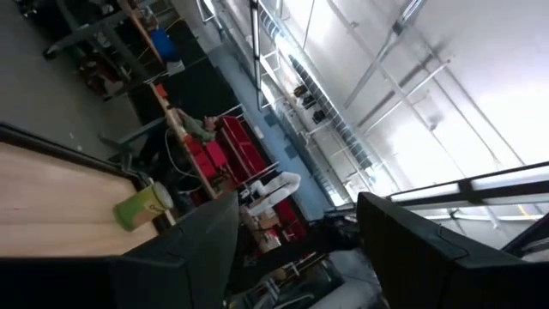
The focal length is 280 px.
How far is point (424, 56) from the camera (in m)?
2.546
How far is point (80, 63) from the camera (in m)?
3.658
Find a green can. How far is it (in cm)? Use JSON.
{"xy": [143, 206], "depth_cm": 58.3}
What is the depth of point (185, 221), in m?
0.076
